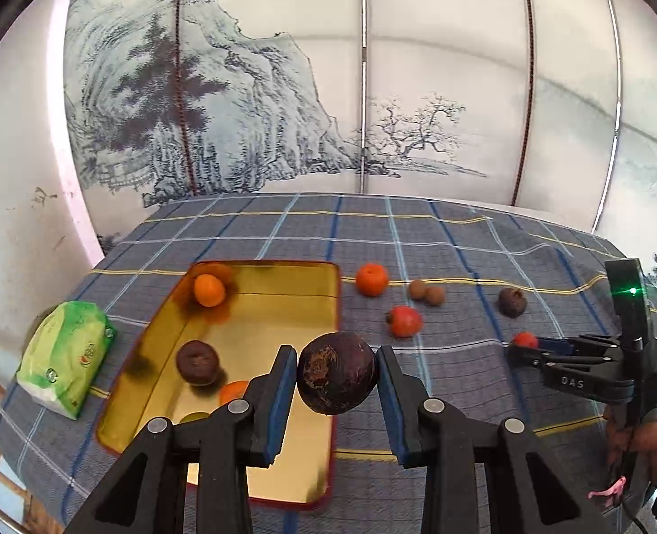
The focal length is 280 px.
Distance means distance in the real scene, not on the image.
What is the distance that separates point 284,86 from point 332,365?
71.7 cm

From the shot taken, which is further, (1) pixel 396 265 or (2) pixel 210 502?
(1) pixel 396 265

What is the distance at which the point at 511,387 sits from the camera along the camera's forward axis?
0.203 meters

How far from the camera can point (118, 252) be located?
44.4cm

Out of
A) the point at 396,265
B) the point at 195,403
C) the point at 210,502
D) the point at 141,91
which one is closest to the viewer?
the point at 210,502

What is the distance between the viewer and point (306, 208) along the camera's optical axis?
0.567 metres

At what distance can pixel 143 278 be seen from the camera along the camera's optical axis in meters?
0.367

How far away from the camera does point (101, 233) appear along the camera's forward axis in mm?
776

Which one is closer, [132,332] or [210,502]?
[210,502]

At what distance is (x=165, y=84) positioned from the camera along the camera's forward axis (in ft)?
1.777

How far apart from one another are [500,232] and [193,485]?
1.925 feet

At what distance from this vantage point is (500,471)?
0.049m

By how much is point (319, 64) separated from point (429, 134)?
350 millimetres

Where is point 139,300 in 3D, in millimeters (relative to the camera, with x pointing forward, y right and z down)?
(322, -268, 43)

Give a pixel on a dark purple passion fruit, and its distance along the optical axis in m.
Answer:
(337, 372), 0.105 m

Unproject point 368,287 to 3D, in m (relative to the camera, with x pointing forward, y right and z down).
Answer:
(0.316, 0.045, 0.024)

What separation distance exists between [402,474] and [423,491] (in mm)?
22

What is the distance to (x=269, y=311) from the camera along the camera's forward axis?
0.305m
